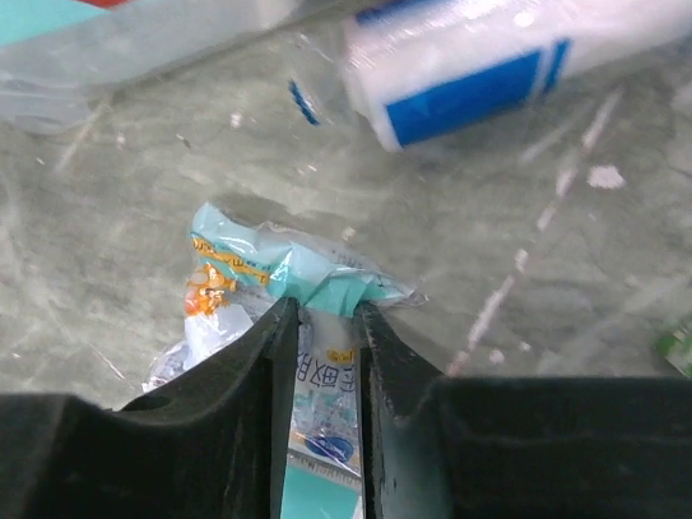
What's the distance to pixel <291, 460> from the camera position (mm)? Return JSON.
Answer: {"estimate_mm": 162}
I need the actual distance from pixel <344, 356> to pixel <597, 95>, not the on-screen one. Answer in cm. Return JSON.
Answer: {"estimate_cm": 10.1}
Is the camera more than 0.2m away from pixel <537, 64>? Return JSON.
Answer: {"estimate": false}
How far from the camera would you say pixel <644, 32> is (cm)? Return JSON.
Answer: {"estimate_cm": 10.4}
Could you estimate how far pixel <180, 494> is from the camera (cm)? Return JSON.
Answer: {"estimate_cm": 5.7}
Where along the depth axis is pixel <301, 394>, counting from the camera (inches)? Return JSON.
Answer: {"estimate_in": 6.2}
